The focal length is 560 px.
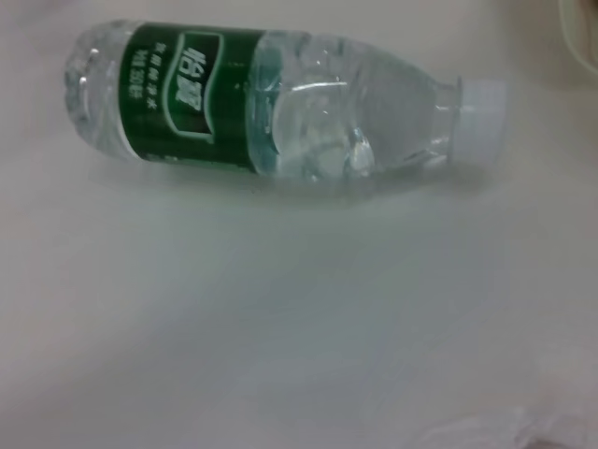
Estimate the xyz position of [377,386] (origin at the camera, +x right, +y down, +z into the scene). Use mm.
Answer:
(28, 61, 217)

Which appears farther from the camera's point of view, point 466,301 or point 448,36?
point 448,36

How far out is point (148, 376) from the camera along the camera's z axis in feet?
0.761

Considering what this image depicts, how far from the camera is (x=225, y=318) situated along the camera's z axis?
0.238m

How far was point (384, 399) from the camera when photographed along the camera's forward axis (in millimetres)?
214

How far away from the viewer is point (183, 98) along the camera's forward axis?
0.219m

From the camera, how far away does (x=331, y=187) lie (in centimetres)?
25.8

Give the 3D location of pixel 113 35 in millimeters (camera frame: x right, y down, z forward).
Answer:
(-78, -78, 233)

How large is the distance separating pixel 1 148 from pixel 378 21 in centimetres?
20.8

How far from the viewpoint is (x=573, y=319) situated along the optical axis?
0.218m

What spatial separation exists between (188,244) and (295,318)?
0.062m

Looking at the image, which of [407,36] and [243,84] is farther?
[407,36]

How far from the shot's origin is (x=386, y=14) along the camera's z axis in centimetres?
30.0

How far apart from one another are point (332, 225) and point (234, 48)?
8.5 cm

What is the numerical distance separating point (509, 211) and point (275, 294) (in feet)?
0.345

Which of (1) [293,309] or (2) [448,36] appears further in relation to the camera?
(2) [448,36]

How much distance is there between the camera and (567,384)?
8.20 inches

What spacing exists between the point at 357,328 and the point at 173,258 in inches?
3.48

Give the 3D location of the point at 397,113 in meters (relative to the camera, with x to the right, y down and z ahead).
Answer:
(0.035, -0.043, 0.217)

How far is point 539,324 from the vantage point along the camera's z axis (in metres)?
0.219
